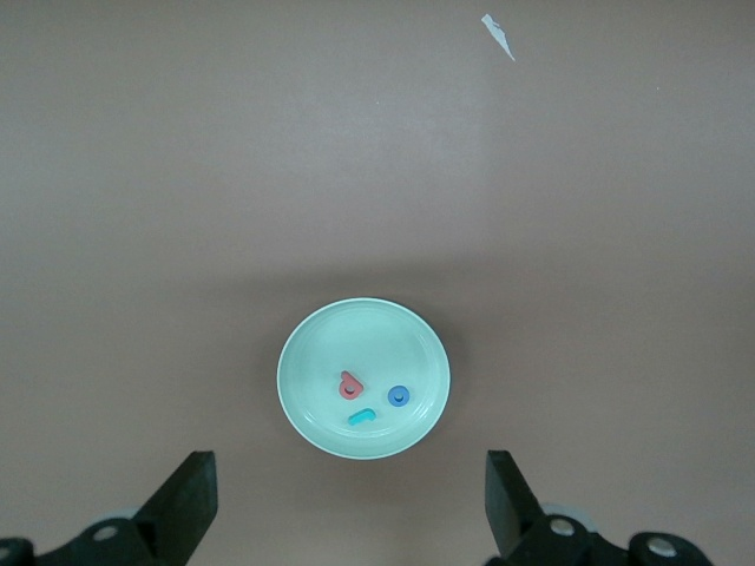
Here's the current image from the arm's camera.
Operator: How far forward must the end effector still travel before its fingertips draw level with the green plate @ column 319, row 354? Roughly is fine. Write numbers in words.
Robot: thirty-seven centimetres
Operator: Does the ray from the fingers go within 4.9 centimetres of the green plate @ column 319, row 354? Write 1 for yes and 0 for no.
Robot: 0
